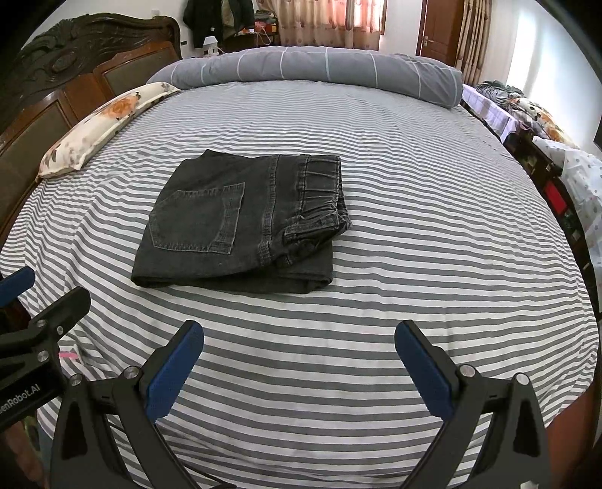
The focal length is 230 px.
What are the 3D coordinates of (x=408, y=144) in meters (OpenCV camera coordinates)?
(0.252, -0.261, 0.457)

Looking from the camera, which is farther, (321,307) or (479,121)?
(479,121)

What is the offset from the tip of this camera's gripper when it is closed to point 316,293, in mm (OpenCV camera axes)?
(16, 4, 115)

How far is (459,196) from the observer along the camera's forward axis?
0.357 meters

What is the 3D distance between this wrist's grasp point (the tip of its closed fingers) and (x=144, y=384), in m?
0.090

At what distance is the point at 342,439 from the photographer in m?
0.163

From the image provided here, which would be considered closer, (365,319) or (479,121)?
(365,319)

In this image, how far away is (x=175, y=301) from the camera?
0.235 metres

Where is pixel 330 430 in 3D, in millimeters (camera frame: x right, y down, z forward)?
(28, 161, 168)

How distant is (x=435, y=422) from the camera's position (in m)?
0.165

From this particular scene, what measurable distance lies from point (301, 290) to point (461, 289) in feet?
0.683

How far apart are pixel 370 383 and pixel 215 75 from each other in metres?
1.179

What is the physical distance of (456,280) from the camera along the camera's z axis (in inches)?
10.03

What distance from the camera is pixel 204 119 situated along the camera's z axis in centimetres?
52.4

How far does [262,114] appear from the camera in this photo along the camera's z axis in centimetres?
52.2

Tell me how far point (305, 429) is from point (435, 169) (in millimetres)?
497

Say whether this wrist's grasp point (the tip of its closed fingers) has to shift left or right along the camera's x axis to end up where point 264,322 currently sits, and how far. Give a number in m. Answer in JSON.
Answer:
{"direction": "left", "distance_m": 0.037}

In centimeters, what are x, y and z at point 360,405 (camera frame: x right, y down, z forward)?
(5.6, 14.1, 18.0)

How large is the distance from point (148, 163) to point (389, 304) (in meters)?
0.528

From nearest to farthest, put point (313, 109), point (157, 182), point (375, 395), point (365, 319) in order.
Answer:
1. point (375, 395)
2. point (365, 319)
3. point (157, 182)
4. point (313, 109)

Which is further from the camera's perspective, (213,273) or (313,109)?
(313,109)

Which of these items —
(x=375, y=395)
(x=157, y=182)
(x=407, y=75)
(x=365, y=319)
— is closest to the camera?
(x=375, y=395)

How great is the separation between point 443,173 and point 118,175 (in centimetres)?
71.2

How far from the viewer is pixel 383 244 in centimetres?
28.5

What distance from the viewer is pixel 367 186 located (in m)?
0.350

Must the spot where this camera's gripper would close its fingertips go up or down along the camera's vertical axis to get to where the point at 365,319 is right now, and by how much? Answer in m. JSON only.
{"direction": "down", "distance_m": 0.030}

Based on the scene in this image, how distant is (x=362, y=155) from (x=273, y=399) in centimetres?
42.0
